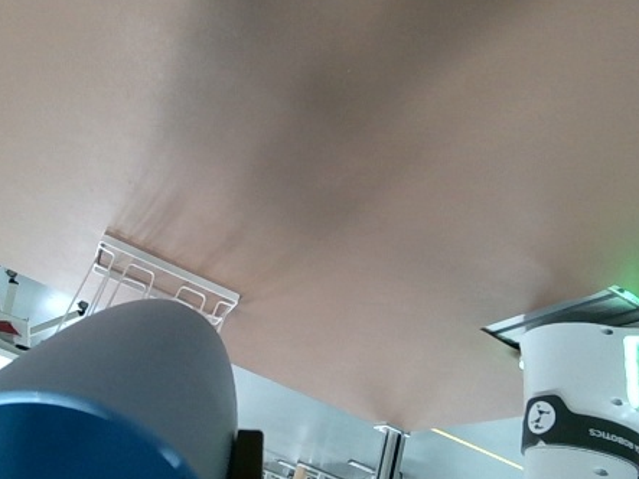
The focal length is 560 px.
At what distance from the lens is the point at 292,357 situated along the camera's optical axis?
1053 mm

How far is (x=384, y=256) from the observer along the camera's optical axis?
2.182ft

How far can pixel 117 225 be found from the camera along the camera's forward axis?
0.784 meters

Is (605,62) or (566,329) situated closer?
(605,62)

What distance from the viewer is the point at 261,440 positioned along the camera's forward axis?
0.146 m

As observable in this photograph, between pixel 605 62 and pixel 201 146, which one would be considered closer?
pixel 605 62

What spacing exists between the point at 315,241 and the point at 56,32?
353 mm

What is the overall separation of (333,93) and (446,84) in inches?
3.58

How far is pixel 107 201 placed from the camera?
72.9 centimetres

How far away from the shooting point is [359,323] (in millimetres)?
840

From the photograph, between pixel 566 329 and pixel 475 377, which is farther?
pixel 475 377

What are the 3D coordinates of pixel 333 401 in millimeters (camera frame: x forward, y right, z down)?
(1227, 30, 359)

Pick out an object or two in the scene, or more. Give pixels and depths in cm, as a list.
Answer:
- rack [157,283]: 89.8 cm
- cup [65,476]: 16.6 cm

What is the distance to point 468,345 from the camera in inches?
31.70

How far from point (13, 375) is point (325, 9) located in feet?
1.174

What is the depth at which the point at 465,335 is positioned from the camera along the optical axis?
781 mm

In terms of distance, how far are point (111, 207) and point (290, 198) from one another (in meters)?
0.280

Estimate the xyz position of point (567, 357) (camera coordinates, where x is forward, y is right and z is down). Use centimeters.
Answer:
(64.8, 27.8, 13.3)
